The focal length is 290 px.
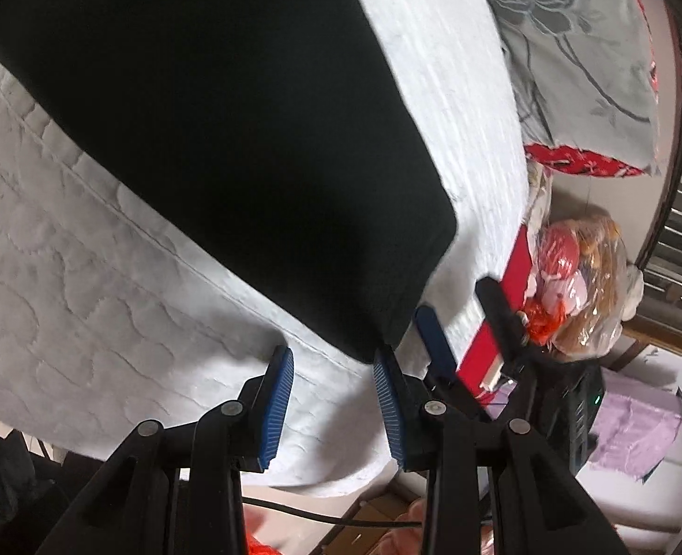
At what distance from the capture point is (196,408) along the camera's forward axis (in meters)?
0.099

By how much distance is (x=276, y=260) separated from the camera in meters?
0.104

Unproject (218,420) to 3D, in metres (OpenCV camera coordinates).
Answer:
(-0.035, 0.041, 0.070)

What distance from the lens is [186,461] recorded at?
0.194 feet

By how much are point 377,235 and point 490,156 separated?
0.195 meters

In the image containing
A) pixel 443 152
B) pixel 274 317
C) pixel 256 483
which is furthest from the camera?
pixel 443 152

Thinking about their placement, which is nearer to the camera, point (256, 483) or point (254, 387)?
point (254, 387)

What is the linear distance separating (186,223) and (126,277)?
2.6 centimetres

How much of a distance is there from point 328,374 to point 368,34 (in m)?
0.172

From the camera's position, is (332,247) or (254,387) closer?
(254,387)

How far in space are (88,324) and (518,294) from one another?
30.62 inches

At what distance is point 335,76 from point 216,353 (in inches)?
4.61

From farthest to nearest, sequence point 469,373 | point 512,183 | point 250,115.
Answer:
point 469,373, point 512,183, point 250,115

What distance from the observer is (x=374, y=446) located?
0.777ft

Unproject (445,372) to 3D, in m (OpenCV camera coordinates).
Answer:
(0.072, 0.065, 0.183)

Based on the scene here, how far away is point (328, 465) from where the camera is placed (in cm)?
19.2

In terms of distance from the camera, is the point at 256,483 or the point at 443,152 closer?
the point at 256,483

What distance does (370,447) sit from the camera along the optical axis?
0.753 feet

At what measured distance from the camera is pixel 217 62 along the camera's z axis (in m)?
0.062

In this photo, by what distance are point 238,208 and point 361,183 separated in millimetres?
56

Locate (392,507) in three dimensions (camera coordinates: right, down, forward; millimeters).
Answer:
(316, 1347, 1285)

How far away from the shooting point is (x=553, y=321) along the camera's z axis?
708 millimetres

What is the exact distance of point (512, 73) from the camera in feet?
0.910
